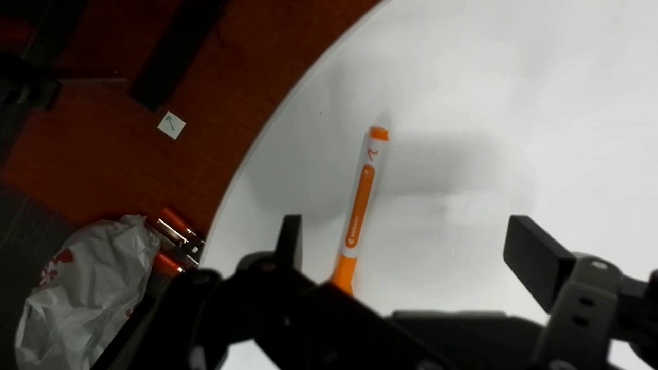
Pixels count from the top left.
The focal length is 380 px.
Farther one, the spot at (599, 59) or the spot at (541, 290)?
the spot at (599, 59)
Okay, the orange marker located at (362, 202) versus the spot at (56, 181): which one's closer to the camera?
the orange marker located at (362, 202)
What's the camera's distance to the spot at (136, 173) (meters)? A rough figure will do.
about 1.14 m
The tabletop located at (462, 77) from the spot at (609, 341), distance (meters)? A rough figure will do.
about 0.15 m
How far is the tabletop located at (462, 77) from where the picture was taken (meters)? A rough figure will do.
about 0.20 m
